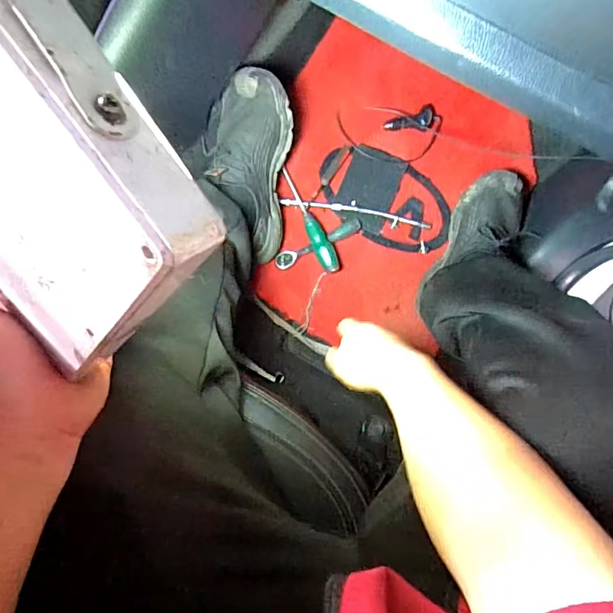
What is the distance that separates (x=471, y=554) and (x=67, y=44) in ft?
1.125

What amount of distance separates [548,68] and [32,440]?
389 millimetres

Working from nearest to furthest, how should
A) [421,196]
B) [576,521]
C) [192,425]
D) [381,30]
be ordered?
1. [576,521]
2. [381,30]
3. [192,425]
4. [421,196]

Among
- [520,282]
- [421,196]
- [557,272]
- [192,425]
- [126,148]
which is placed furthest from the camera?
[421,196]

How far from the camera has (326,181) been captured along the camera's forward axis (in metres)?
0.822

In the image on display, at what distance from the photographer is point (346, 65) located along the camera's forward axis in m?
0.858

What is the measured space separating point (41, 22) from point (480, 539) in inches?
13.53

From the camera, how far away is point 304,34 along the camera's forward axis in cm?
76.6

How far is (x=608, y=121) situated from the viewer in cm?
31.0

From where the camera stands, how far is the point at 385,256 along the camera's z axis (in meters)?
0.839

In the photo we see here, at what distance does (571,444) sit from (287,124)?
1.828 feet

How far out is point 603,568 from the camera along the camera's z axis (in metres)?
0.267

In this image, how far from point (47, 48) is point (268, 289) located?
2.154 feet

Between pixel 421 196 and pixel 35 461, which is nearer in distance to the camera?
pixel 35 461

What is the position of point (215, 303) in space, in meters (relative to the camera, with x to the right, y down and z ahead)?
(-0.091, -0.003, 0.483)

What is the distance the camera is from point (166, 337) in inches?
16.60

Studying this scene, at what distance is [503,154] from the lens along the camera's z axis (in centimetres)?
86.3

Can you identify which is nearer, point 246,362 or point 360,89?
point 246,362

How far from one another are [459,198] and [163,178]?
2.545 feet

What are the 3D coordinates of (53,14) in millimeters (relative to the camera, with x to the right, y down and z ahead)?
(-79, -91, 150)

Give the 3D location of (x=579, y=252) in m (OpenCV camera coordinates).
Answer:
(0.413, -0.081, 0.729)

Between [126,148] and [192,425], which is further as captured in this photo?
[192,425]

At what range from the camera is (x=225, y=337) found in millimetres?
494
